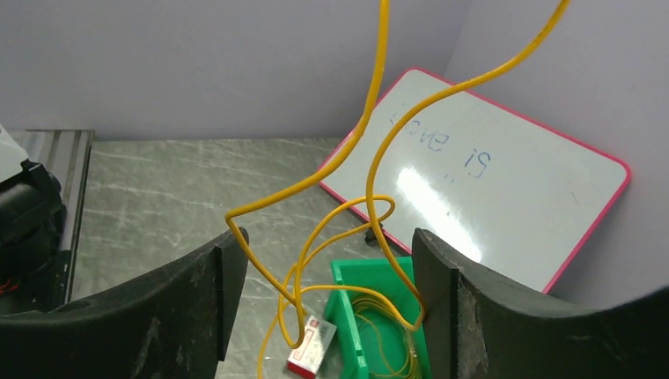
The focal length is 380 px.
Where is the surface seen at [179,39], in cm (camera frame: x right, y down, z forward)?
(-26.0, -25.1, 64.2)

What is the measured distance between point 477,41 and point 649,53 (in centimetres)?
33.4

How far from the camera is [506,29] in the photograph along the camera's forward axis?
719 mm

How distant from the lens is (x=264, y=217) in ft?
2.061

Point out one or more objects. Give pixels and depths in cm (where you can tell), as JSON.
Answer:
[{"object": "green bin", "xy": [351, 329], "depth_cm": 41.8}, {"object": "yellow cable", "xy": [373, 170]}]

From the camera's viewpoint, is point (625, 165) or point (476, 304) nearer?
point (476, 304)

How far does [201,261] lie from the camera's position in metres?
0.105

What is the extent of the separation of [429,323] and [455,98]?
634 mm

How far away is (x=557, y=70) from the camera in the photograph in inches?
24.81

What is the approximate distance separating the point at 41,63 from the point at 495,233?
0.743 metres

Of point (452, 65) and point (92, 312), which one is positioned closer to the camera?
point (92, 312)

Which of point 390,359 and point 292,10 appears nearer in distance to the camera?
point 390,359

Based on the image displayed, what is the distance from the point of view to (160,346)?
7.8 cm

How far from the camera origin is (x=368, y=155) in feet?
2.284

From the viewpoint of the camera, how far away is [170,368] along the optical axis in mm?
83

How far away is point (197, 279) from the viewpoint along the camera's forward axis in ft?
0.322

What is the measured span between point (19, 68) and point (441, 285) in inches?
29.10

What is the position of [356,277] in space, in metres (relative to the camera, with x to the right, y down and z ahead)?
(0.030, 0.115, 0.503)
